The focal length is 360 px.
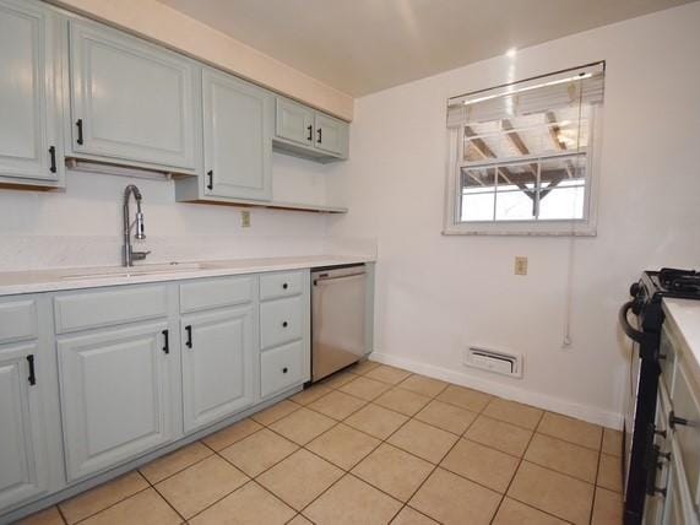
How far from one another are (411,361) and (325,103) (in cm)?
218

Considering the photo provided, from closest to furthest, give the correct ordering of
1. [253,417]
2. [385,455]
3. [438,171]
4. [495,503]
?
1. [495,503]
2. [385,455]
3. [253,417]
4. [438,171]

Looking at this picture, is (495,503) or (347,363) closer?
(495,503)

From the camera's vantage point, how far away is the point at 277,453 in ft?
6.02

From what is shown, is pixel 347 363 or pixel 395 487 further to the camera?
pixel 347 363

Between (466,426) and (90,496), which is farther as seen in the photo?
(466,426)

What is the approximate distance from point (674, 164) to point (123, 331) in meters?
2.84

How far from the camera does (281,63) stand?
8.12 feet

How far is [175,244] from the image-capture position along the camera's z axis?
2334 millimetres

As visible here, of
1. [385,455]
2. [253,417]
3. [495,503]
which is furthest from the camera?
[253,417]

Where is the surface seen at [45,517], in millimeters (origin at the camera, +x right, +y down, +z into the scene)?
(-1207, 1011, 1416)

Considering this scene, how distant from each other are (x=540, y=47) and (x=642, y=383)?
204 centimetres

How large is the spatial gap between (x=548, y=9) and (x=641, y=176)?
1.02m

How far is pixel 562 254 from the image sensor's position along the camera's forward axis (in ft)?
7.16

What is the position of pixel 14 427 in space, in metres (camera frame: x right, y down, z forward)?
(-1.25, 0.61, 1.33)

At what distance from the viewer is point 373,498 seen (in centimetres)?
153

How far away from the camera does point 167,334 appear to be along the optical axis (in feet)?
5.66

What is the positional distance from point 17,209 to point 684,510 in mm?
2607

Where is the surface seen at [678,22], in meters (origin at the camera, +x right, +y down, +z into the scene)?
(1.69, -1.23, 1.82)

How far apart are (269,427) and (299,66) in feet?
7.90

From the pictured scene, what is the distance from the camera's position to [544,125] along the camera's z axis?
2261mm

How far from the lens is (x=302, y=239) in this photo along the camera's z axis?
3.19 m

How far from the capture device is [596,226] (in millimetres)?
2065
